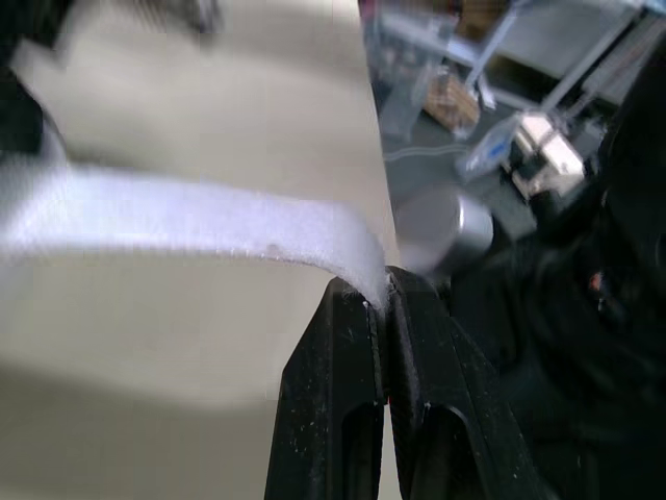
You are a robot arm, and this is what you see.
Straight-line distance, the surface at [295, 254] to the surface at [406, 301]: 0.02 m.
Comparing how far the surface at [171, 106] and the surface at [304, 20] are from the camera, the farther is the surface at [304, 20].
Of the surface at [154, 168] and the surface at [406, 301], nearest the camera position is the surface at [406, 301].
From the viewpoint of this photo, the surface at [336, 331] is 0.07 m away.
